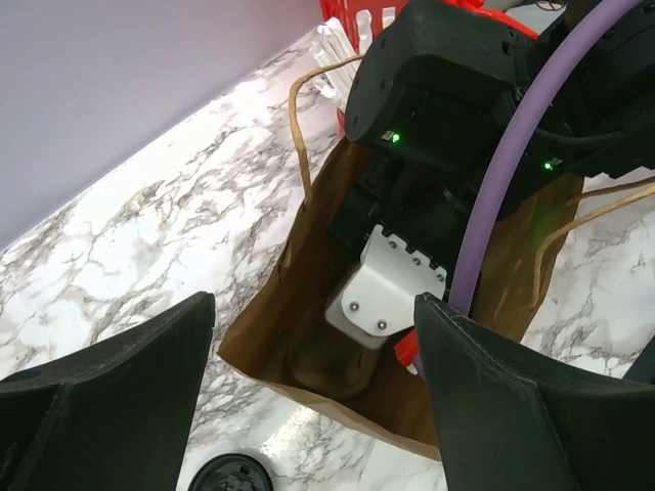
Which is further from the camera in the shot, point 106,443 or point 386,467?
point 386,467

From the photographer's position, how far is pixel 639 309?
1.643 ft

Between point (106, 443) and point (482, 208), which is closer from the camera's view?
point (106, 443)

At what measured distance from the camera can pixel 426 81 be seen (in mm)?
176

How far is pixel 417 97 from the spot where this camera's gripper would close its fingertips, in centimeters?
10.4

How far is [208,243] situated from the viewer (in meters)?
0.57

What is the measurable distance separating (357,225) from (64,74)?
1.502 ft

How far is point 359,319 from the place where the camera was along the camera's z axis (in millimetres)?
238

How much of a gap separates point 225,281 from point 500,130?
1.409 ft

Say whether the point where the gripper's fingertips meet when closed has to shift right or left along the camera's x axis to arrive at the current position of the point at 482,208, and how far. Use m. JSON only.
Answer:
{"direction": "right", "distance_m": 0.064}

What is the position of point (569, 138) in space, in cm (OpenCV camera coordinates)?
(10.7, -5.0, 17.8)

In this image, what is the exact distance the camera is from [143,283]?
21.61 inches

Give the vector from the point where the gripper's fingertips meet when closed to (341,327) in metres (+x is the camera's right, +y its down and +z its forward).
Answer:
(0.013, 0.028, 0.094)

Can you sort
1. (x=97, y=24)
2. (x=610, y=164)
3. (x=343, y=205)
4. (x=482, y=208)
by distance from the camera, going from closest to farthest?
(x=482, y=208)
(x=610, y=164)
(x=343, y=205)
(x=97, y=24)

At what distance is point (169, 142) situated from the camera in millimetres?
645

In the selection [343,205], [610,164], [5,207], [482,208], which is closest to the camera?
[482,208]

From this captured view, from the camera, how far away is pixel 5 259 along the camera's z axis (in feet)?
1.89

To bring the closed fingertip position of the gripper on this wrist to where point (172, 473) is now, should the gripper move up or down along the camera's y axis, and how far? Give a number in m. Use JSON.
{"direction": "down", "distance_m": 0.044}

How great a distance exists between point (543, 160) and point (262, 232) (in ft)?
1.39

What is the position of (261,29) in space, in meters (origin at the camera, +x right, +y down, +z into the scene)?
(-0.114, -0.366, 0.658)

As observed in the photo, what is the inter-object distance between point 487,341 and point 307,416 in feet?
1.38

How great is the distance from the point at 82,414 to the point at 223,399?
0.45 meters

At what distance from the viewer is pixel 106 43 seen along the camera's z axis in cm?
50.7

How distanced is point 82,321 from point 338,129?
461mm

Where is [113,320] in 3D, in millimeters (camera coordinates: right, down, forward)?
(-289, 94, 530)

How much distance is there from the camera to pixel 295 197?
59.2 centimetres

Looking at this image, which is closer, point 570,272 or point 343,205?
point 343,205
